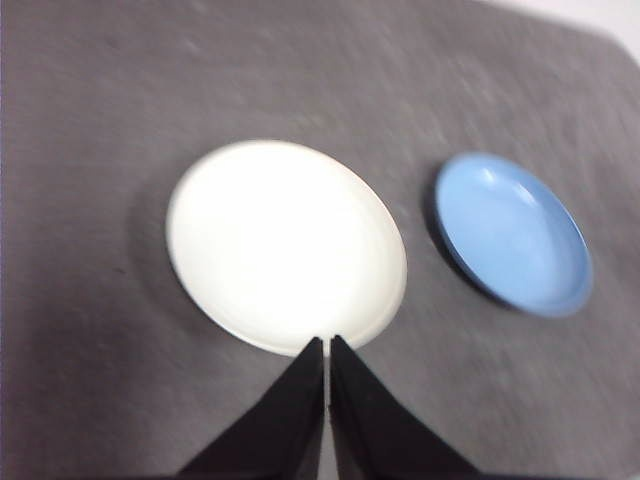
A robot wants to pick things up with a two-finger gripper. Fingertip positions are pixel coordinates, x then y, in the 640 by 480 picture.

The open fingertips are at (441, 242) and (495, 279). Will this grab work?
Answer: No

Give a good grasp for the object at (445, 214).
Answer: [[456, 282], [479, 241]]

